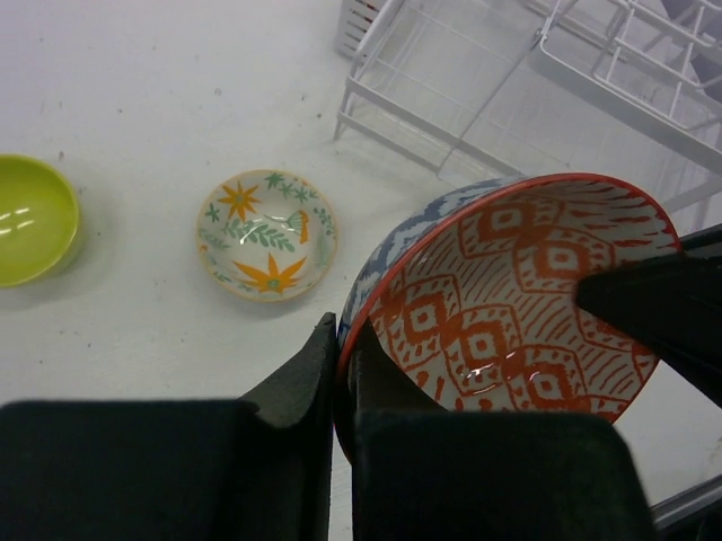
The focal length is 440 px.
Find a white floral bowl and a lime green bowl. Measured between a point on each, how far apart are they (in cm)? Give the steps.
White floral bowl: pixel (269, 233), depth ≈ 43.1 cm
Lime green bowl: pixel (34, 220), depth ≈ 38.0 cm
Gap across the image ≈ 19.5 cm
Depth gap = 43.1 - 38.0 = 5.1 cm
Distance = √(gap across the image² + depth gap²) = √(19.5² + 5.1²) = 20.2 cm
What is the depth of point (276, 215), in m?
0.43
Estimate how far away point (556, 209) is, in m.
0.14
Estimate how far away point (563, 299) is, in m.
0.17
